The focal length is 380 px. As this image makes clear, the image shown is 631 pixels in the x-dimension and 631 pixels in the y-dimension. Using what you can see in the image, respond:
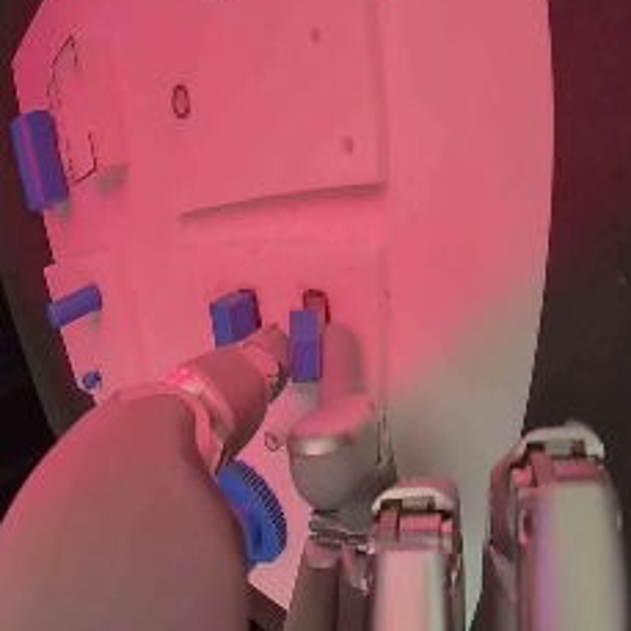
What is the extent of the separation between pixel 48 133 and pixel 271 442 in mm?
249

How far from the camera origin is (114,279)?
9.32 inches

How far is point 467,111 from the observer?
4.25 inches

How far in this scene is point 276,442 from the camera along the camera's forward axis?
0.620 ft

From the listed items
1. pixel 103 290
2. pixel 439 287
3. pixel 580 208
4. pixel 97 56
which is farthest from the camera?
pixel 103 290

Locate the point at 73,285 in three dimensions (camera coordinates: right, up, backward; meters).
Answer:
(-0.200, 0.031, -0.275)

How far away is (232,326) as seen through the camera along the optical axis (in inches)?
6.07

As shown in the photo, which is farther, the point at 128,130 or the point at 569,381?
the point at 128,130

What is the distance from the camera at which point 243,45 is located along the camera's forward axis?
136 millimetres

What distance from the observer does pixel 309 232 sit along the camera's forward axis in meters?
0.151

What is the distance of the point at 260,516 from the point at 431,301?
0.472ft

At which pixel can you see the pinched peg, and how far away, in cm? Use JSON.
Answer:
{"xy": [307, 345], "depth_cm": 13.9}

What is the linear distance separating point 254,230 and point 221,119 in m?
0.041

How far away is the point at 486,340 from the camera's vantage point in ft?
0.406

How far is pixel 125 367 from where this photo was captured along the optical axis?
0.261m

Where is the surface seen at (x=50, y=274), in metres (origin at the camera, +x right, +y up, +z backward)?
(-0.245, 0.046, -0.301)

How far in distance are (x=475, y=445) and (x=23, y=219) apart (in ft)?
1.557

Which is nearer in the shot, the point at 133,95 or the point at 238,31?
the point at 238,31
